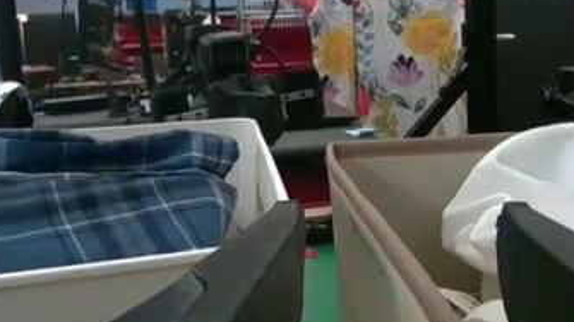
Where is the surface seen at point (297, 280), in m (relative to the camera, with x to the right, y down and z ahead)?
(0.002, 0.020, 0.095)

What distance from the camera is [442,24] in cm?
268.5

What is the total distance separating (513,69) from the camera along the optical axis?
3.324 metres

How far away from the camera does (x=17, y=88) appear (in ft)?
2.055

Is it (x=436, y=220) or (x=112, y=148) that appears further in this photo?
(x=436, y=220)

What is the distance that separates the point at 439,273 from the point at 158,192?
17.9 cm

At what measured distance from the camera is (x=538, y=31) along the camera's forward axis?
130.00 inches

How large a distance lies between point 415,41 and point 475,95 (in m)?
2.013

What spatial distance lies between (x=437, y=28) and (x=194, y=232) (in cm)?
266.2

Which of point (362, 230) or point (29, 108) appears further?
point (29, 108)

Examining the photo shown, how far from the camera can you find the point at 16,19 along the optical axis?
3.848 feet

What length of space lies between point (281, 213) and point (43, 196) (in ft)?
0.553

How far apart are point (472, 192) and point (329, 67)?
240.1cm

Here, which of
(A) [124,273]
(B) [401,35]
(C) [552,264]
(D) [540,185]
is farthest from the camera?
(B) [401,35]

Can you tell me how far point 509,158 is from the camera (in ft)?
0.974

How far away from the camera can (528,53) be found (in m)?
3.308

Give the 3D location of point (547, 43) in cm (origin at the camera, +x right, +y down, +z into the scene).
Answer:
(164.2, -73.7, 329.4)

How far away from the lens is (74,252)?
0.724 feet

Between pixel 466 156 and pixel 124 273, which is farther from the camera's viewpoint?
pixel 466 156

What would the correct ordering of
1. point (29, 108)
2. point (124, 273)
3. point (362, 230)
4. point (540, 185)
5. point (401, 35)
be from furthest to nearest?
1. point (401, 35)
2. point (29, 108)
3. point (540, 185)
4. point (362, 230)
5. point (124, 273)

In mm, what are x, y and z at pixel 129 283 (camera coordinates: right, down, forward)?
(-44, 35, 167)

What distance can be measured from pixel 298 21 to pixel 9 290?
2700 millimetres

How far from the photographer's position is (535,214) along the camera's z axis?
9.4 cm
